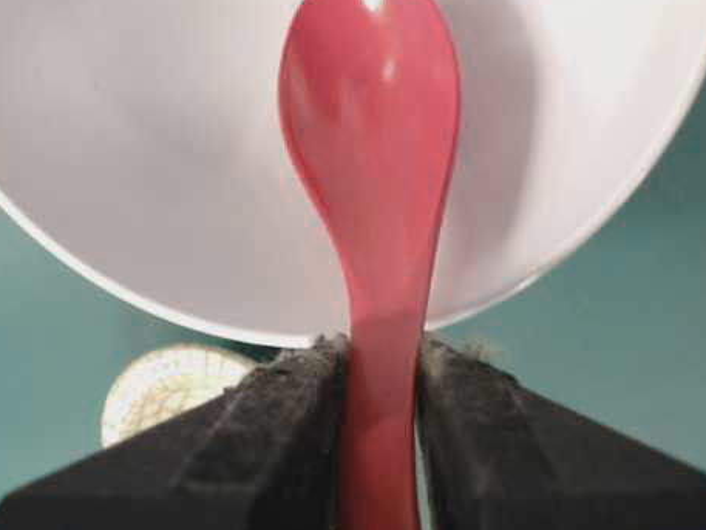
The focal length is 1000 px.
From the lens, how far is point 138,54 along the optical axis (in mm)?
205

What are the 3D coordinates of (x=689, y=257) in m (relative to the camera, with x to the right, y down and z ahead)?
(0.078, -0.002, 0.229)

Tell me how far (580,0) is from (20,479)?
0.234m

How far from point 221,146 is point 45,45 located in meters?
0.038

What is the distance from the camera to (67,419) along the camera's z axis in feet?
0.997

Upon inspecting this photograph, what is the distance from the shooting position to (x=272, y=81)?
0.687 feet

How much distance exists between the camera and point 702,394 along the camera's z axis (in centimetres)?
24.3

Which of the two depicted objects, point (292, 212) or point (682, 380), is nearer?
point (292, 212)

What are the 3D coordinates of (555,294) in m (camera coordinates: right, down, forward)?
(0.049, 0.007, 0.242)

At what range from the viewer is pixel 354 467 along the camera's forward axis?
0.492 feet

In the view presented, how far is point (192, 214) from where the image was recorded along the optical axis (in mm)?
195

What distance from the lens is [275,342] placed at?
18.0 centimetres

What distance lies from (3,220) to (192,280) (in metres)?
0.112

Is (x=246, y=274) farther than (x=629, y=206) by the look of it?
No

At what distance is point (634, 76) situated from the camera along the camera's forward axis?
0.529 feet

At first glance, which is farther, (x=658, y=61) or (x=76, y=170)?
(x=76, y=170)

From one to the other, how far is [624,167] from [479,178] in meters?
0.032

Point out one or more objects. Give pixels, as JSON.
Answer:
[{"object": "spoon", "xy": [369, 132]}]
